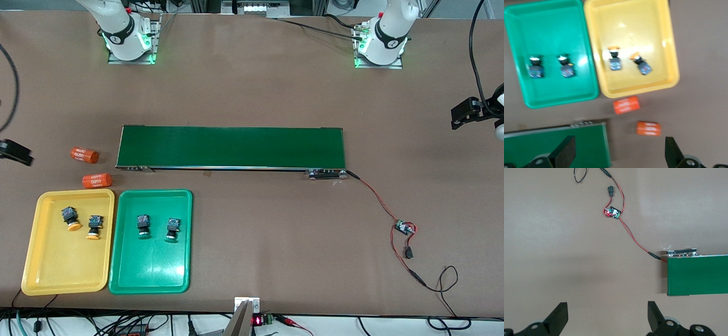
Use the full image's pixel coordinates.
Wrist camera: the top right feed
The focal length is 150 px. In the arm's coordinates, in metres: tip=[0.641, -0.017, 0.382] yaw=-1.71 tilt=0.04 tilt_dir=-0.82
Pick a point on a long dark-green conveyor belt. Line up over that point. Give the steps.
Long dark-green conveyor belt: pixel (589, 147)
Spot straight below the gripper: (624, 93)
Error right in the image ~ -0.117 m
Error up in the image ~ -0.170 m
Image right, in the arm's axes = (cos(yaw), sin(yaw)) = (cos(-1.71), sin(-1.71)) = (-0.139, -0.990)
Image up, in the arm's axes = (-sin(yaw), cos(yaw)) = (0.990, -0.139)
Move = error right * image right + error up * image up = -0.117 * (-0.139, -0.990) + (-0.170) * (0.990, -0.139) = (-0.152, 0.139) m
New position = tip + move = (0.641, -0.017) + (-0.152, 0.139) = (0.489, 0.122) m
Distance to move = sqrt((-0.152)**2 + 0.139**2) = 0.206 m
Already lined up (within 0.02 m)? 0.206 >= 0.02, so no
